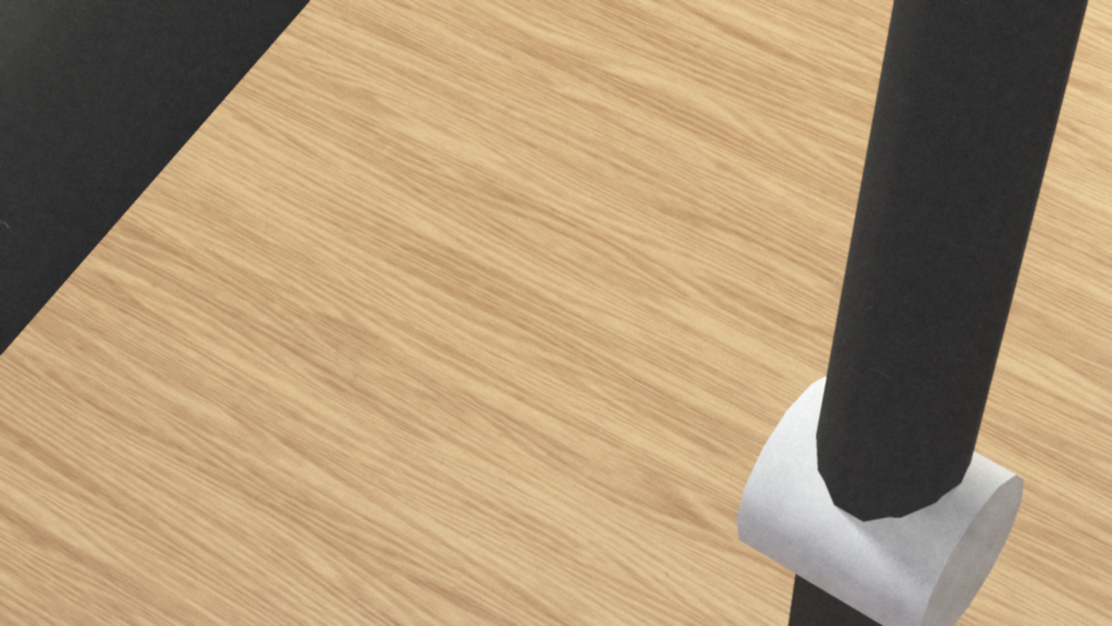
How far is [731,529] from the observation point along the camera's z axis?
0.940m

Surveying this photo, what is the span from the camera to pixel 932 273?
0.642 meters

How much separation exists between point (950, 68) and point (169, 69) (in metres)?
0.343

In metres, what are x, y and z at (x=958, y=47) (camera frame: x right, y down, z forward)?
(0.105, -0.069, 0.587)

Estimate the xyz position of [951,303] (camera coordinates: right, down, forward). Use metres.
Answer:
(0.114, -0.003, 0.648)

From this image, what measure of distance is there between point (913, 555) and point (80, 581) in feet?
1.219

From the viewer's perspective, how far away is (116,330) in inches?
39.92

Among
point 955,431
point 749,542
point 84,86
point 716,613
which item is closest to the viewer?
point 84,86

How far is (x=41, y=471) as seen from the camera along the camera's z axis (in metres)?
0.958

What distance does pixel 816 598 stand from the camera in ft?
2.499

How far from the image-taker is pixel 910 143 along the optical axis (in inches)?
24.27

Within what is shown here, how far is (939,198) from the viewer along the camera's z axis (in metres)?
0.622

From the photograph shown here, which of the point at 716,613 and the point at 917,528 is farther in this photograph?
the point at 716,613

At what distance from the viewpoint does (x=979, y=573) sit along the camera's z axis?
75.3cm

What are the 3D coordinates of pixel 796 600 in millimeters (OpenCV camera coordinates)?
(83, 100, 780)

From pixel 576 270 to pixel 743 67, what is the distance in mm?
168

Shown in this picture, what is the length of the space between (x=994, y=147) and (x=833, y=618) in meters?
0.213

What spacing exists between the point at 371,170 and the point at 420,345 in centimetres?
11.7

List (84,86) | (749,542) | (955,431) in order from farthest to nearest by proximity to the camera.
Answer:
(749,542) > (955,431) > (84,86)

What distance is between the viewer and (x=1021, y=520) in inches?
37.19

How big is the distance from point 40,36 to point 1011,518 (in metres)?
0.534

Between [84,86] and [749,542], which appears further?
[749,542]

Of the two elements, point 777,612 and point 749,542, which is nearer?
point 749,542
